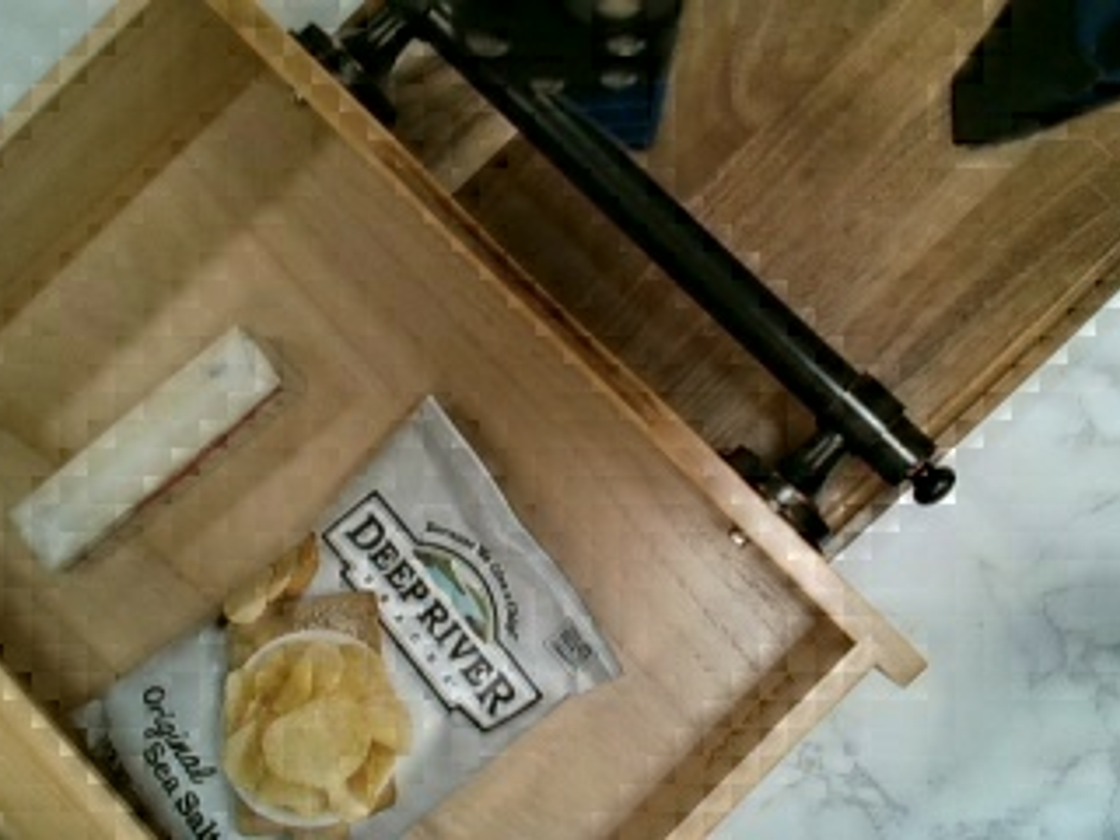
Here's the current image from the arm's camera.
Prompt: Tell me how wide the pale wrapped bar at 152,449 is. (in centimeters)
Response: I'd say 3.1 cm.

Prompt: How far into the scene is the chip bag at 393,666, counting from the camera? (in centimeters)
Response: I'd say 39.7 cm.

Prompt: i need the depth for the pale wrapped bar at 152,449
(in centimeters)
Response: The depth is 41.4 cm.

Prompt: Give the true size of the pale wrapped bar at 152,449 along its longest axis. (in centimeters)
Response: I'd put the pale wrapped bar at 152,449 at 11.6 cm.

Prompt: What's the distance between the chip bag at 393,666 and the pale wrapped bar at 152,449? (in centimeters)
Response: About 12.5 cm.

